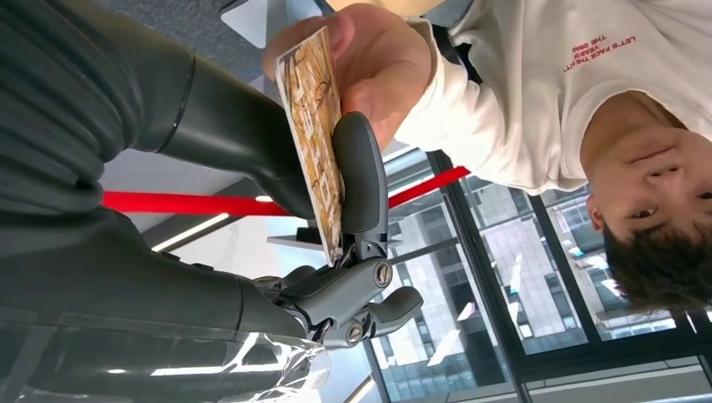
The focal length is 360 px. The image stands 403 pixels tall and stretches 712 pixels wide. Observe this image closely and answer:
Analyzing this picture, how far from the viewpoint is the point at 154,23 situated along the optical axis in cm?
121.0
